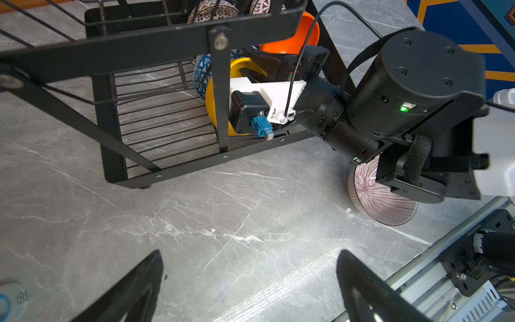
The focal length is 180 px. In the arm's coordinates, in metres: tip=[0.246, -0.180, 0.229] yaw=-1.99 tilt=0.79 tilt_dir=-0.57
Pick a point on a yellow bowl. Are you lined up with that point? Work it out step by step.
Yellow bowl: at (244, 63)
Going straight down, the gripper lands at: (233, 232)
Gap right in the picture ≈ 0.002 m
Gap up in the picture ≈ 0.209 m
Picture right, in the arm's axes = (cos(yaw), sin(yaw)) = (cos(-1.99), sin(-1.99)) = (-0.407, -0.913)
Picture up, in the arm's axes = (-sin(yaw), cos(yaw)) = (0.913, -0.407)
Move = gap right · picture right + gap up · picture up = 0.002 · (-0.407, -0.913) + 0.209 · (0.913, -0.407) = (0.190, -0.087) m
Goal = tip + move = (0.246, -0.180) + (0.190, -0.087) = (0.436, -0.267) m
Distance to move = √(0.190² + (-0.087)²) = 0.209 m
Lined up (within 0.02 m)? 0.209 ≥ 0.02, so no
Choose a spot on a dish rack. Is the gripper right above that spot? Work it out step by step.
Dish rack: at (158, 136)
Going straight down, the gripper lands at: (233, 232)
Gap right in the picture ≈ -0.136 m
Gap up in the picture ≈ 0.148 m
Picture right, in the arm's axes = (cos(yaw), sin(yaw)) = (cos(-1.99), sin(-1.99)) = (-0.407, -0.913)
Picture up, in the arm's axes = (-sin(yaw), cos(yaw)) = (0.913, -0.407)
Move = gap right · picture right + gap up · picture up = -0.136 · (-0.407, -0.913) + 0.148 · (0.913, -0.407) = (0.190, 0.064) m
Goal = tip + move = (0.246, -0.180) + (0.190, 0.064) = (0.436, -0.116) m
Distance to move = √(0.190² + 0.064²) = 0.200 m
Lined up (within 0.02 m)? 0.200 ≥ 0.02, so no
